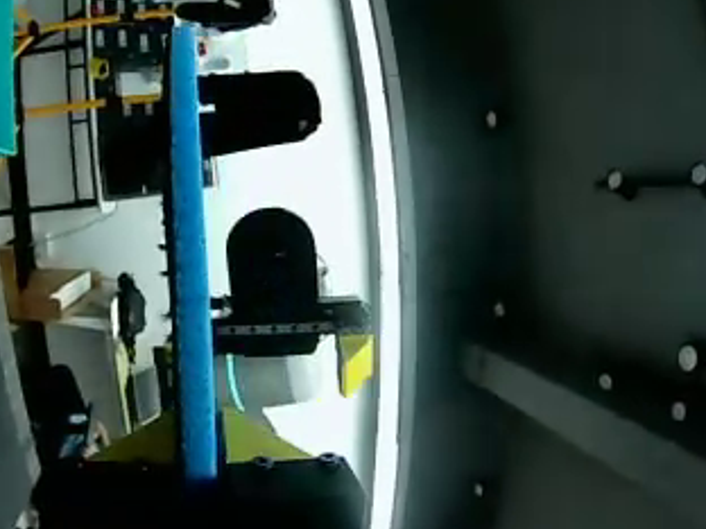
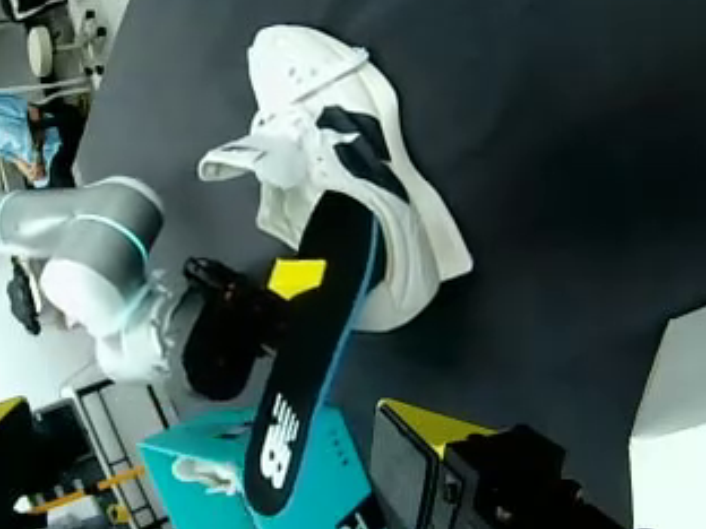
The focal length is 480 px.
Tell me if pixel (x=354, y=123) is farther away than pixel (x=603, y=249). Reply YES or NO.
YES
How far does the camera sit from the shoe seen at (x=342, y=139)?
About 0.36 m
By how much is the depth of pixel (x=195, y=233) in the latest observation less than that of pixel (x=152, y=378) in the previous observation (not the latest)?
2.21 m
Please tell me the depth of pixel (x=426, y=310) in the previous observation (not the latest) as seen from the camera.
About 3.38 m
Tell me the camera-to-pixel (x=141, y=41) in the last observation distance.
About 0.63 m
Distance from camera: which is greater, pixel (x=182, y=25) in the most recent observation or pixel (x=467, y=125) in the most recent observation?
Pixel (x=182, y=25) in the most recent observation
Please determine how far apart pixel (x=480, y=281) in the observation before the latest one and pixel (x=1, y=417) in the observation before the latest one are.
About 3.25 m
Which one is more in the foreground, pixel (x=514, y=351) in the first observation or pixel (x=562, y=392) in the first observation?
Pixel (x=562, y=392) in the first observation
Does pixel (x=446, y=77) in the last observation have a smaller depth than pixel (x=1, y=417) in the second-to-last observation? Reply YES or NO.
YES
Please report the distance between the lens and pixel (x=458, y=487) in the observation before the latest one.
About 3.68 m
